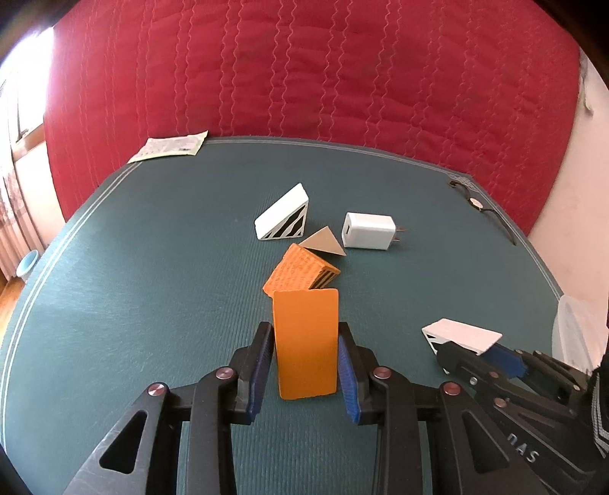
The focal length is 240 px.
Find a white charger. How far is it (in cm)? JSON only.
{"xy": [364, 231], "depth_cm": 19.6}
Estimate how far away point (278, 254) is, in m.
0.20
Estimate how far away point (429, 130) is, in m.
0.41
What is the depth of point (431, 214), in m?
0.28
